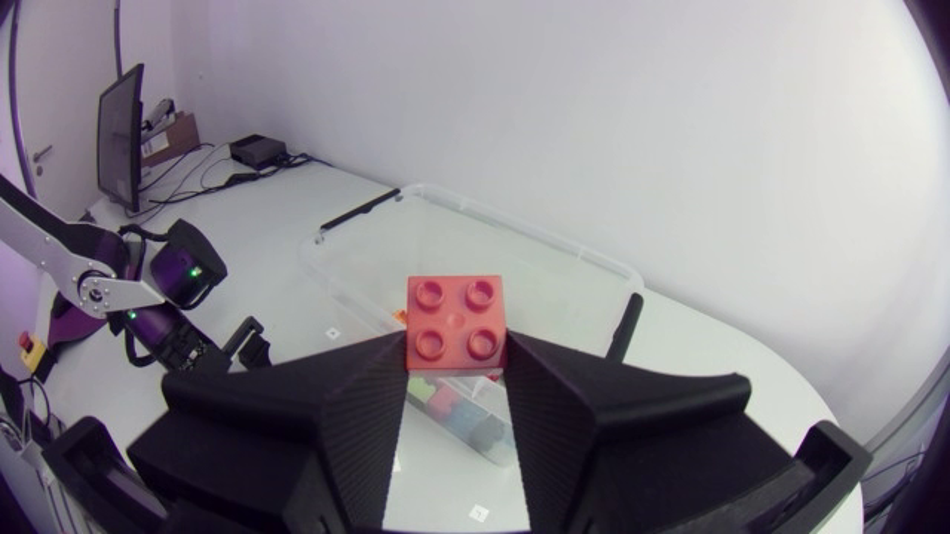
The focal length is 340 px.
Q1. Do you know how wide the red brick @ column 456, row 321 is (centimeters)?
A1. Approximately 3 cm.

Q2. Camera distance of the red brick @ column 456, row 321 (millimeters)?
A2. That's 98 mm.

